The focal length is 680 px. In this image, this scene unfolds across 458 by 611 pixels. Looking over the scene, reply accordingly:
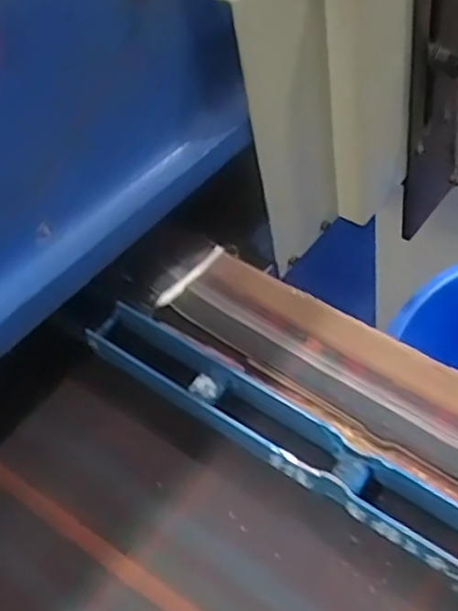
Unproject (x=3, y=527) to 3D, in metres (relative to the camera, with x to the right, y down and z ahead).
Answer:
(-0.132, 0.133, 0.447)

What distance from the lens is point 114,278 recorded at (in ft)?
1.72

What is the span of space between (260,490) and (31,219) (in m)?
0.21

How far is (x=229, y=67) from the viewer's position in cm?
46.2

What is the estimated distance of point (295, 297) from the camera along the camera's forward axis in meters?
0.53

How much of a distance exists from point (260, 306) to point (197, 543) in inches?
7.06

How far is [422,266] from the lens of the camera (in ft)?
6.05

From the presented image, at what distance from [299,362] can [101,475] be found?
149 mm

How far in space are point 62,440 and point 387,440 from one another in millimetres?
215

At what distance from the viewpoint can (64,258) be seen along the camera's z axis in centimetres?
44.4

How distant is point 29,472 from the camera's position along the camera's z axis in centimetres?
46.8

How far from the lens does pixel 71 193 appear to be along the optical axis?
1.430ft

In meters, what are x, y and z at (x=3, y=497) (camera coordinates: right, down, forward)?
(-0.136, 0.119, 0.460)

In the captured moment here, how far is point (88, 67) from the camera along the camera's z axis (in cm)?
42.0

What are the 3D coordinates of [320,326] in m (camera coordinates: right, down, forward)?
(0.071, 0.015, 0.504)

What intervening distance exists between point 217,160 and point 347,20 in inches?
6.02

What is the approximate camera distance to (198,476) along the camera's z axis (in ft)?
1.46

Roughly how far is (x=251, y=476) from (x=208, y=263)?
0.18 metres
